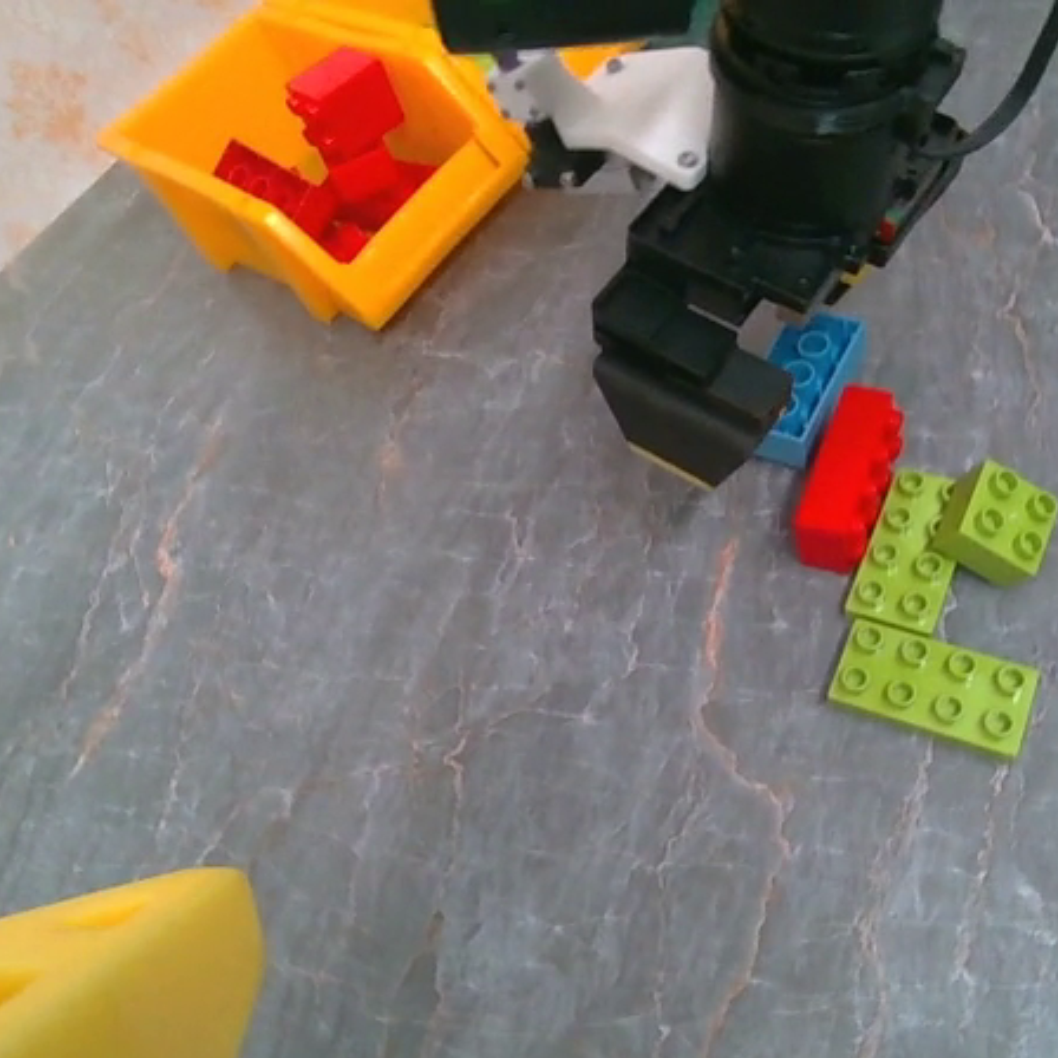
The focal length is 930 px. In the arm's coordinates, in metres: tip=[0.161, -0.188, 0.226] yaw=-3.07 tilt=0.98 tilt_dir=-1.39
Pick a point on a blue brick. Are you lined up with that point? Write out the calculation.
Blue brick: pixel (820, 383)
Going straight down, the gripper lands at: (803, 1038)
Offset right in the picture ~ 0.027 m
Offset up in the picture ~ 0.238 m
Picture right, in the arm's axes = (cos(yaw), sin(yaw)) = (cos(-3.07), sin(-3.07)) = (-0.997, -0.072)
Picture up, in the arm's axes = (-sin(yaw), cos(yaw)) = (0.072, -0.997)
Move = offset right * picture right + offset up * picture up = 0.027 * (-0.997, -0.072) + 0.238 * (0.072, -0.997) = (-0.010, -0.239) m
New position = tip + move = (0.161, -0.188) + (-0.010, -0.239) = (0.151, -0.427) m
Length of the move = sqrt((-0.010)**2 + (-0.239)**2) = 0.239 m
Lined up (within 0.02 m)? 0.239 >= 0.02, so no
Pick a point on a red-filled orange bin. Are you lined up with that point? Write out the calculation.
Red-filled orange bin: pixel (421, 237)
Going straight down, the gripper lands at: (803, 1038)
Offset right in the picture ~ -0.150 m
Offset up in the picture ~ 0.340 m
Picture right, in the arm's axes = (cos(yaw), sin(yaw)) = (cos(-3.07), sin(-3.07)) = (-0.997, -0.072)
Picture up, in the arm's axes = (-sin(yaw), cos(yaw)) = (0.072, -0.997)
Move = offset right * picture right + offset up * picture up = -0.150 * (-0.997, -0.072) + 0.340 * (0.072, -0.997) = (0.174, -0.328) m
New position = tip + move = (0.161, -0.188) + (0.174, -0.328) = (0.335, -0.516) m
Length of the move = sqrt(0.174**2 + (-0.328)**2) = 0.371 m
Lined up (within 0.02 m)? 0.371 >= 0.02, so no
